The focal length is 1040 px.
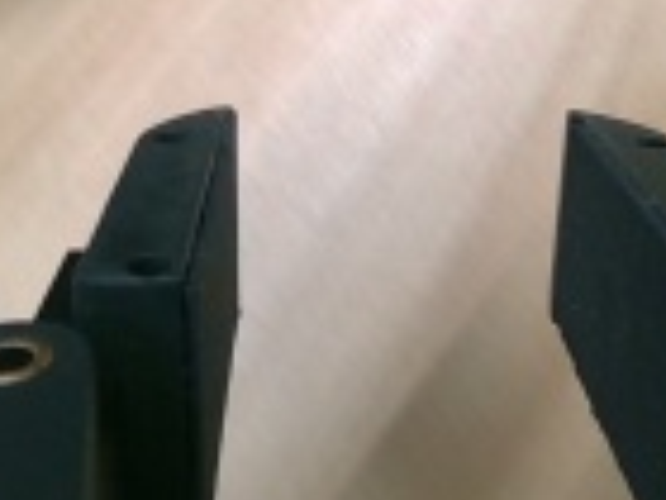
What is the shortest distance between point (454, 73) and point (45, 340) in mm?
93

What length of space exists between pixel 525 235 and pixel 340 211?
0.026 m

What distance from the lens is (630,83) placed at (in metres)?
0.146

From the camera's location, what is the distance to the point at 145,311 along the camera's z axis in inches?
2.89

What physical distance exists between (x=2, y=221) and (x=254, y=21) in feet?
0.163

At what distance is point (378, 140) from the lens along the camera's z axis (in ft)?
0.491

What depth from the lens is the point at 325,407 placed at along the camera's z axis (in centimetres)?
14.0

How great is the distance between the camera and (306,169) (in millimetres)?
150

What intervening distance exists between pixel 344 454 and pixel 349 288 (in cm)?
2.2

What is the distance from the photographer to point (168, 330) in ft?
0.243

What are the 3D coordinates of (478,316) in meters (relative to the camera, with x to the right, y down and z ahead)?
(0.019, 0.009, 0.140)

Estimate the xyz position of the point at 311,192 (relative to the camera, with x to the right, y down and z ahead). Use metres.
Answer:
(-0.003, -0.008, 0.149)

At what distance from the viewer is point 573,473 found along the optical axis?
0.432 feet

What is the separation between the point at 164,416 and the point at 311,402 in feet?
0.213

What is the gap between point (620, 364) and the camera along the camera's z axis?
9.1 centimetres

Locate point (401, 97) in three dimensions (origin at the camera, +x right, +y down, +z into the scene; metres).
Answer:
(0.010, -0.023, 0.151)

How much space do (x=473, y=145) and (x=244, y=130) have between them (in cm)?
3.4

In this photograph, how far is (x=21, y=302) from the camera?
0.152 m
